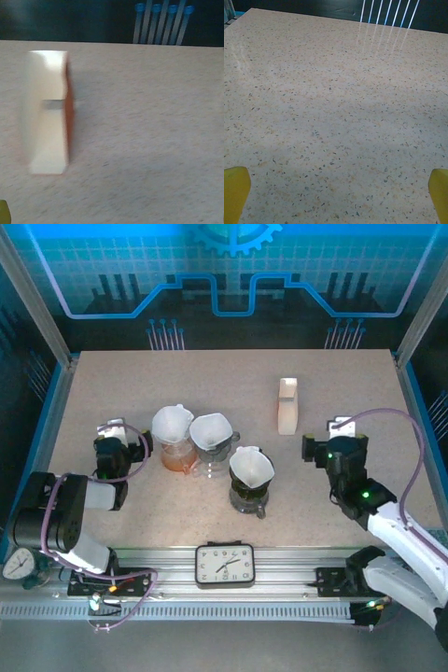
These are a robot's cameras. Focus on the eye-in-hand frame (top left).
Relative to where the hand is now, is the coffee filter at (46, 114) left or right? left
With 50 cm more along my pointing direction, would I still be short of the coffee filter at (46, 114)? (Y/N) N
